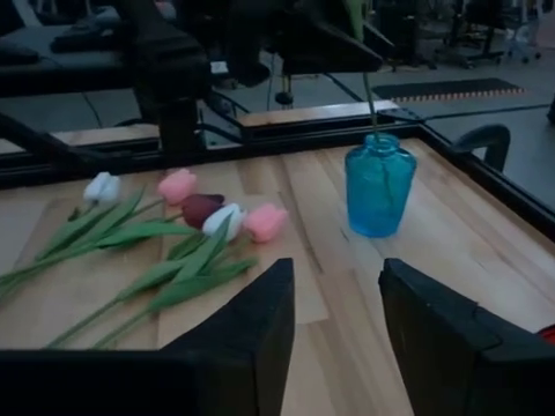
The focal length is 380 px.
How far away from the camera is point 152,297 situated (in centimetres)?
33.0

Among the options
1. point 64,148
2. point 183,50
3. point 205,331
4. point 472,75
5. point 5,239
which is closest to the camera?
point 205,331

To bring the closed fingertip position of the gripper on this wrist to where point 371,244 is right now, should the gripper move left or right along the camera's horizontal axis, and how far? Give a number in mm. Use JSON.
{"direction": "right", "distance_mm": 77}

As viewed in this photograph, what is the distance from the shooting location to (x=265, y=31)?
27.5 centimetres

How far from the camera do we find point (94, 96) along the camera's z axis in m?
0.85

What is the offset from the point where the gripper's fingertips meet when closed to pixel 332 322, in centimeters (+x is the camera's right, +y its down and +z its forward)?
(2.5, 7.2, 18.8)

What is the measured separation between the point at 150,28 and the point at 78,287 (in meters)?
0.30

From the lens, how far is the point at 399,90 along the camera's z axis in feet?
11.09

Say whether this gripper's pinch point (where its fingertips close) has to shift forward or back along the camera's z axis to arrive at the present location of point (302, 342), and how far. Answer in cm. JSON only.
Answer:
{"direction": "forward", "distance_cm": 17.5}

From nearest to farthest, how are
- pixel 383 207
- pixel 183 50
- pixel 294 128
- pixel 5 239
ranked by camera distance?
pixel 383 207 → pixel 5 239 → pixel 183 50 → pixel 294 128

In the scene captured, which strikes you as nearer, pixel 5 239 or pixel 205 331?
pixel 205 331

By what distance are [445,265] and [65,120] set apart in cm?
80.1

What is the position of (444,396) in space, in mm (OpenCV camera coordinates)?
(31, 35, 66)

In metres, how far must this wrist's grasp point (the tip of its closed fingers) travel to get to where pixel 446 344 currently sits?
0.04

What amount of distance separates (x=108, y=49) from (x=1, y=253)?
24.73 inches

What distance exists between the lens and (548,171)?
2072 mm

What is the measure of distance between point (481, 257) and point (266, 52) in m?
0.27

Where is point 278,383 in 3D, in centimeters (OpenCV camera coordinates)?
(0.0, 3.7, 7.8)

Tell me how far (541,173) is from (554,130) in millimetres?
765

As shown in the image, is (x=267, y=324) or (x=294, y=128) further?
(x=294, y=128)

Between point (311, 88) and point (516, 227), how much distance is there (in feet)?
11.22

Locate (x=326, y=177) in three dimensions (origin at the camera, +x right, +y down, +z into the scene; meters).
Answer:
(0.065, -0.040, 0.492)

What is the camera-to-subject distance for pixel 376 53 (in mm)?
296

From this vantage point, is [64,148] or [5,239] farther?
[64,148]

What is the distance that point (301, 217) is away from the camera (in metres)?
0.42

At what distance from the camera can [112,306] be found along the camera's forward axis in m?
0.33

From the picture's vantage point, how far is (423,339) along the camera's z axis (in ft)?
0.24
